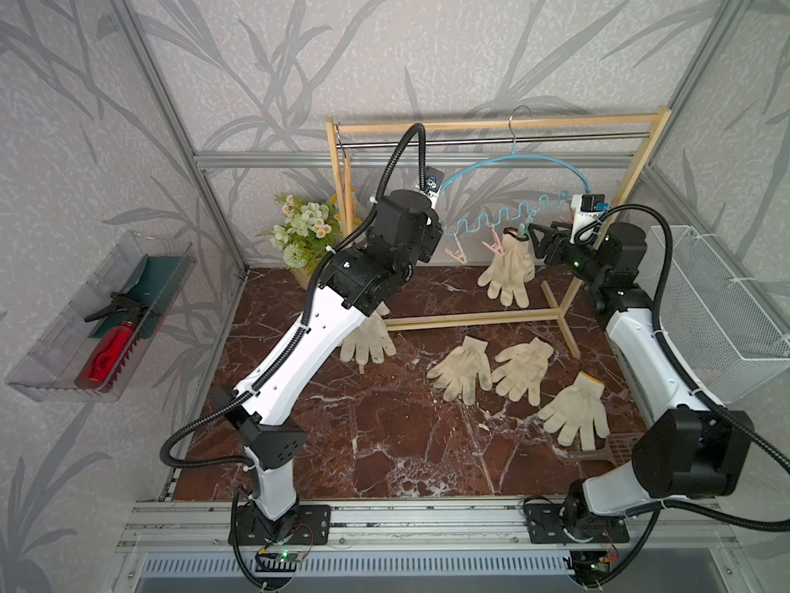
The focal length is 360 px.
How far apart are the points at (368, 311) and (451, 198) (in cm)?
70.3
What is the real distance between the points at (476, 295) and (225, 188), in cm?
80.9
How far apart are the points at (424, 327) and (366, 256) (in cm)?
63.1
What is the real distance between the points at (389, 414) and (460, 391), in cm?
19.5
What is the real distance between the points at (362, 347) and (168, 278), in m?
0.417
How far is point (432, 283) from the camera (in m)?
1.184
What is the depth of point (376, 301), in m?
0.474
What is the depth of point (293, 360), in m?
0.443
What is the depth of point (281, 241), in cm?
92.3
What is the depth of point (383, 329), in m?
0.808
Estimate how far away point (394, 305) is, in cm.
112.1
